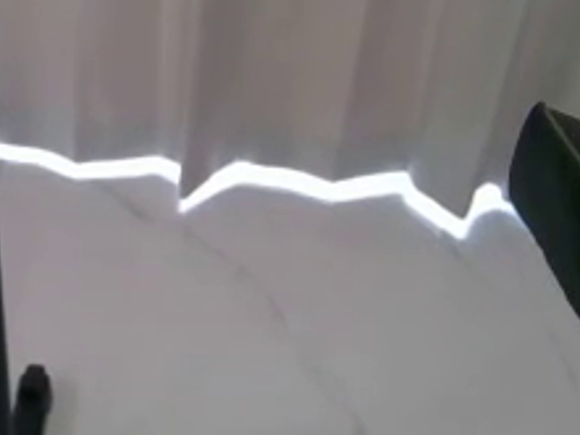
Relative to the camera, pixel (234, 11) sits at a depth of 123.3 cm.
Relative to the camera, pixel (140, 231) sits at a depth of 125.4 cm.
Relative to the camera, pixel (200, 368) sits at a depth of 106.7 cm.
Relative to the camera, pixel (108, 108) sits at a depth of 131.2 cm.
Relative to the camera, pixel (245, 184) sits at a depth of 138.2 cm.
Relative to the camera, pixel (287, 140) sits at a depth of 137.6 cm.
